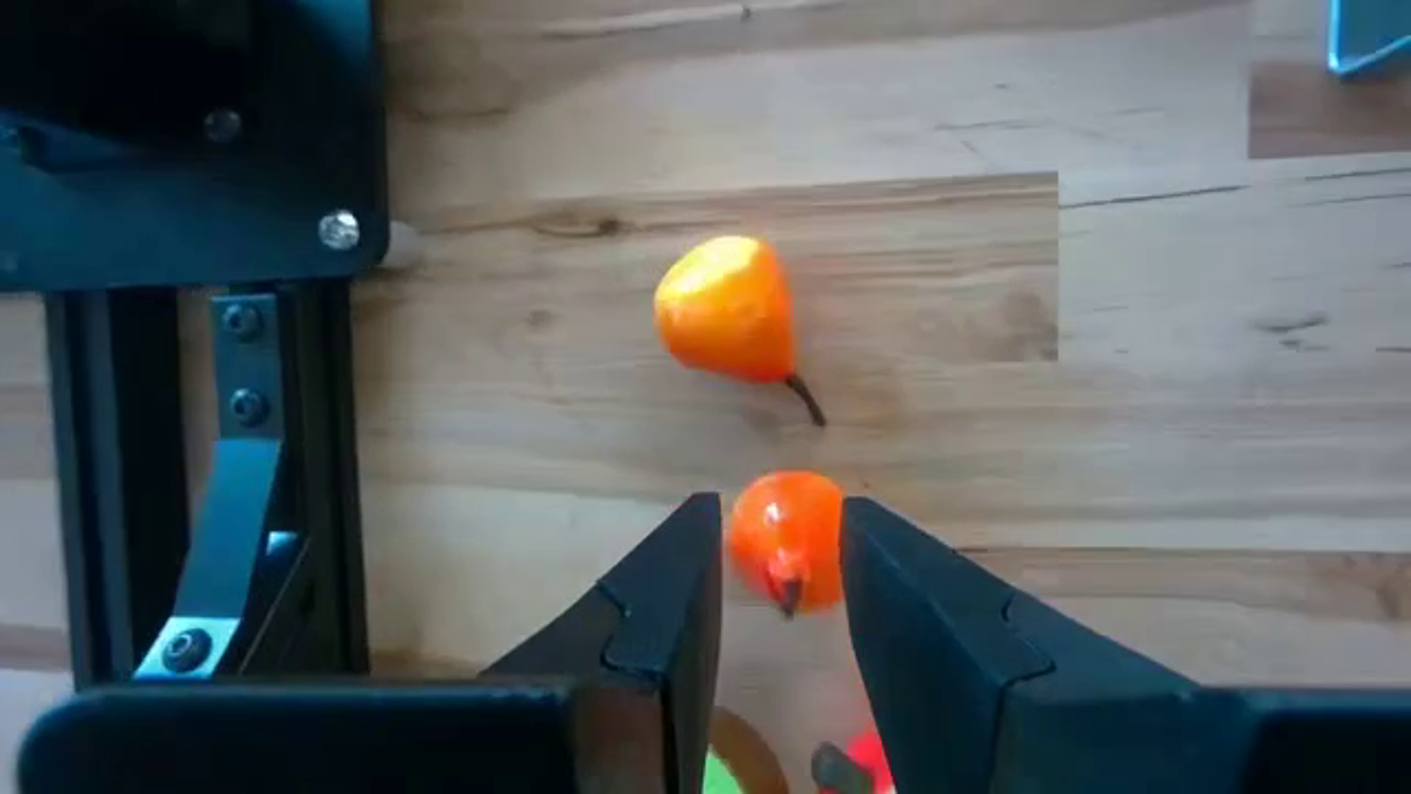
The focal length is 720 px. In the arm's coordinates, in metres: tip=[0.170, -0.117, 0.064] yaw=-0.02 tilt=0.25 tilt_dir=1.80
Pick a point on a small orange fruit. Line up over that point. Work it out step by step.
Small orange fruit: pixel (783, 537)
Going straight down, the gripper lands at: (770, 450)
Offset right in the picture: about 0.002 m
Offset up in the picture: about -0.015 m
Picture right, in the arm's axes = (cos(yaw), sin(yaw)) = (cos(-0.02), sin(-0.02)) = (1.000, -0.020)
Picture up, in the arm's axes = (-sin(yaw), cos(yaw)) = (0.020, 1.000)
Move = offset right * picture right + offset up * picture up = 0.002 * (1.000, -0.020) + (-0.015) * (0.020, 1.000) = (0.002, -0.015) m
Target = tip + move = (0.170, -0.117) + (0.002, -0.015) = (0.172, -0.132) m
Distance to move = sqrt(0.002^2 + (-0.015)^2) = 0.015 m
Lined up before moving (within 0.02 m)? 0.015 < 0.02, so yes
